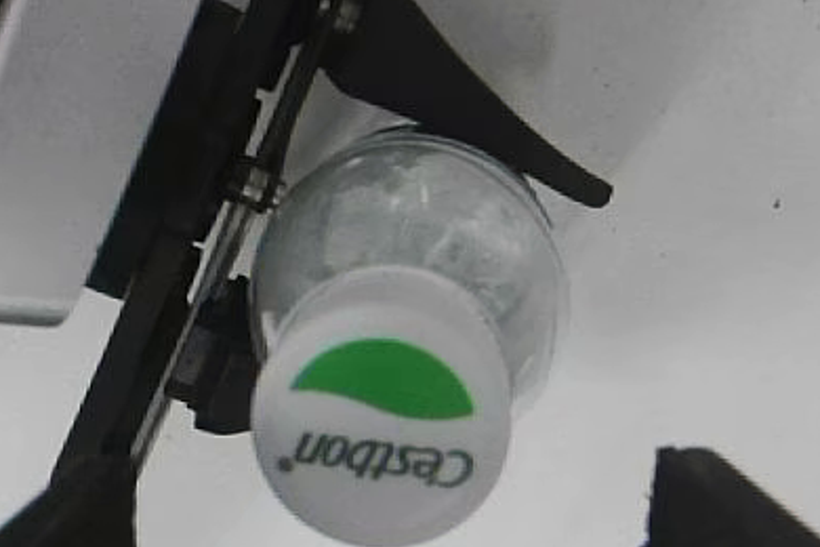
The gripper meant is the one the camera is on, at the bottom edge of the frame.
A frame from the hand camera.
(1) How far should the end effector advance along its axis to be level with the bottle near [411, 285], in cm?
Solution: 1.8 centimetres
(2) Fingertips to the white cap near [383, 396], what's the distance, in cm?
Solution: 1.6 centimetres
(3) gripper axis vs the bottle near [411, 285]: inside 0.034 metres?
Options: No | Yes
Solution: Yes
